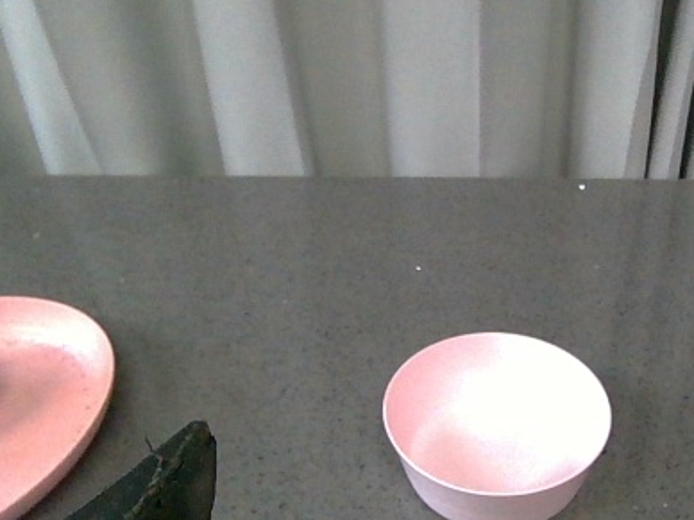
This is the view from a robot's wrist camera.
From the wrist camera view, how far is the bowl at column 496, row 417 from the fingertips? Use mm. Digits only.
337
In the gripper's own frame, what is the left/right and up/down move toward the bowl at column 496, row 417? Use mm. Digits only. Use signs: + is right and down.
(18, 217)
